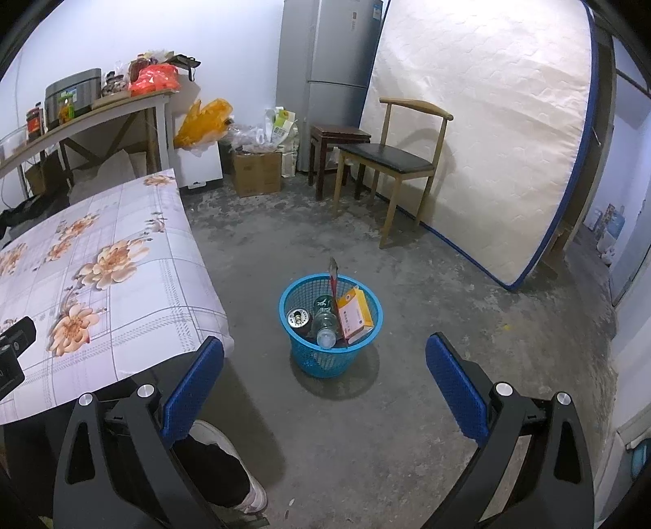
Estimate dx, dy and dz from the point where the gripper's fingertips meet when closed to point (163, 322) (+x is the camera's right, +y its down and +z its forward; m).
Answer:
(-0.163, 0.018, 0.084)

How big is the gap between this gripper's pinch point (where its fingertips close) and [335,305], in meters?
0.44

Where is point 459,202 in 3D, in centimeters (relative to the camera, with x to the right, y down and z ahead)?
(73.4, -35.7, 117.9)

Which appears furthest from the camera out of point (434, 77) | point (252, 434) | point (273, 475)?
point (434, 77)

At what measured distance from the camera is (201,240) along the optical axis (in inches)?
44.50

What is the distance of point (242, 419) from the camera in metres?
0.55

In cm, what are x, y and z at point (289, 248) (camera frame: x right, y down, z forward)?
(-15.1, -9.6, 113.7)

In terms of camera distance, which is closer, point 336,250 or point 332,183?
point 336,250

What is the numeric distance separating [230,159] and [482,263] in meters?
1.70

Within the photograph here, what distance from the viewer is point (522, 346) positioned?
2.543 feet

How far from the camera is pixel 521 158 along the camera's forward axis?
807 millimetres

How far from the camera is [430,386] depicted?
665 mm

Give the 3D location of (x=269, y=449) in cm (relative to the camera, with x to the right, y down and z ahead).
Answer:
(-13.5, 45.1, 49.8)

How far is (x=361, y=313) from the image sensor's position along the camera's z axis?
1.968 ft

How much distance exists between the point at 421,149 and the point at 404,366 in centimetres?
120.4

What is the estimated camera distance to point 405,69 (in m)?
1.16

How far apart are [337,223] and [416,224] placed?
45.5cm

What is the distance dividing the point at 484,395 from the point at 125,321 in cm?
30.1

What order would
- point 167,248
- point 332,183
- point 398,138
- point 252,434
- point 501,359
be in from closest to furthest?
point 167,248 → point 252,434 → point 501,359 → point 398,138 → point 332,183

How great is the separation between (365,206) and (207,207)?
3.235 ft

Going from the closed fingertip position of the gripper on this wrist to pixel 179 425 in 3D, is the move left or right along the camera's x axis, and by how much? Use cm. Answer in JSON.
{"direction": "left", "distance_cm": 4.8}

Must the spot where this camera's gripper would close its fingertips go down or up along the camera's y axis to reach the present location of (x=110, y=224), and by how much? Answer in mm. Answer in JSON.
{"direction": "up", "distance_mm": 121}

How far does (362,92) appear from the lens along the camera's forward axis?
1.57 m

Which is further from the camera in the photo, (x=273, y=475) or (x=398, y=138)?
(x=398, y=138)

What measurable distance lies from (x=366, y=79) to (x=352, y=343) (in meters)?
1.90

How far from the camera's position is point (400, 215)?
4.986ft

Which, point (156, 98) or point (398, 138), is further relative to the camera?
point (398, 138)
